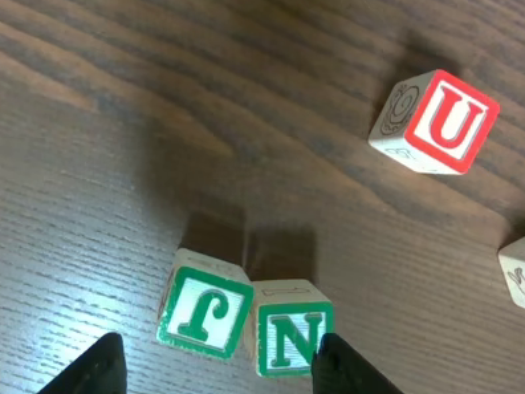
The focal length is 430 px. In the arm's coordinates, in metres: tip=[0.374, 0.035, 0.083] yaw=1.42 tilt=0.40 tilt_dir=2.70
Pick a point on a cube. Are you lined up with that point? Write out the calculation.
Cube: at (206, 304)
Where the gripper would land: (192, 287)
Gap right in the image ≈ 0.005 m
Gap up in the image ≈ -0.006 m
Image right, in the arm's axes = (cos(yaw), sin(yaw)) = (cos(1.42), sin(1.42)) = (0.150, 0.989)
Image up, in the arm's axes = (-sin(yaw), cos(yaw)) = (-0.989, 0.150)
Move = gap right · image right + gap up · image up = 0.005 · (0.150, 0.989) + (-0.006) · (-0.989, 0.150) = (0.007, 0.004) m
New position = tip + move = (0.374, 0.035) + (0.007, 0.004) = (0.381, 0.039) m
Distance to move = √(0.007² + 0.004²) = 0.008 m
Lined up (within 0.02 m)? 0.008 < 0.02, so yes
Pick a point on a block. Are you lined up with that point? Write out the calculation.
Block: at (439, 114)
Where the gripper would land: (192, 287)
Gap right in the image ≈ 0.092 m
Gap up in the image ≈ 0.065 m
Image right, in the arm's axes = (cos(yaw), sin(yaw)) = (cos(1.42), sin(1.42)) = (0.150, 0.989)
Image up, in the arm's axes = (-sin(yaw), cos(yaw)) = (-0.989, 0.150)
Move = gap right · image right + gap up · image up = 0.092 · (0.150, 0.989) + 0.065 · (-0.989, 0.150) = (-0.050, 0.101) m
New position = tip + move = (0.374, 0.035) + (-0.050, 0.101) = (0.324, 0.136) m
Distance to move = √((-0.050)² + 0.101²) = 0.113 m
Lined up (within 0.02 m)? 0.113 ≥ 0.02, so no
